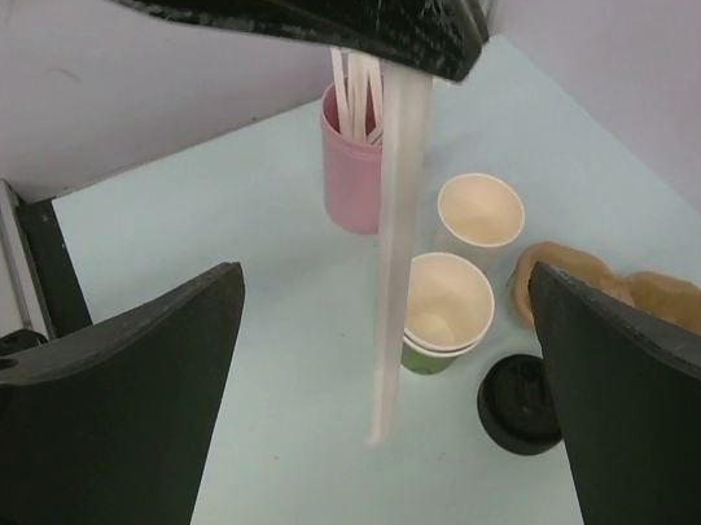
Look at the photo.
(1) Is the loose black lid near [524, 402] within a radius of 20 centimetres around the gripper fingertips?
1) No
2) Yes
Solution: 1
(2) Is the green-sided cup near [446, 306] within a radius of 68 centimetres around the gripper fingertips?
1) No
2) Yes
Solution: 2
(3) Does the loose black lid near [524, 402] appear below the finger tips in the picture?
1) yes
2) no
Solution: 1
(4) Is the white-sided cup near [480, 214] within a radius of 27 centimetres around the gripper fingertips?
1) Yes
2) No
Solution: 2
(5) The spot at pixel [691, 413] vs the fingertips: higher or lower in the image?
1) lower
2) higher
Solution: 1
